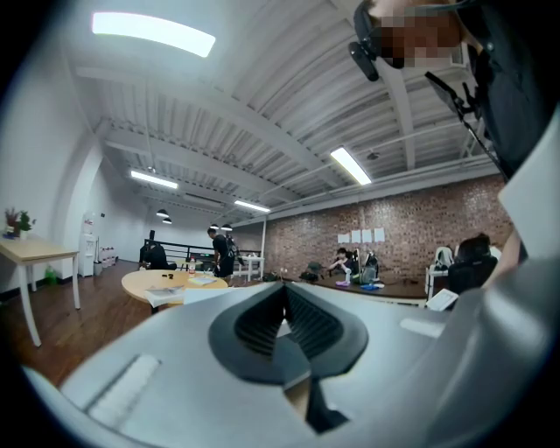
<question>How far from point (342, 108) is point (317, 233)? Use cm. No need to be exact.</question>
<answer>309 cm</answer>
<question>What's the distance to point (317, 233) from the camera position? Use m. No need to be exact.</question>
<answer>3.79 m</answer>
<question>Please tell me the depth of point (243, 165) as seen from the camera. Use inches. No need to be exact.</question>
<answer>114 in</answer>
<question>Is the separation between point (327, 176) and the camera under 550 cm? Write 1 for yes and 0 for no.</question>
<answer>1</answer>
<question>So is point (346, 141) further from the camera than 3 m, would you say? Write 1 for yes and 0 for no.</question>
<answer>0</answer>
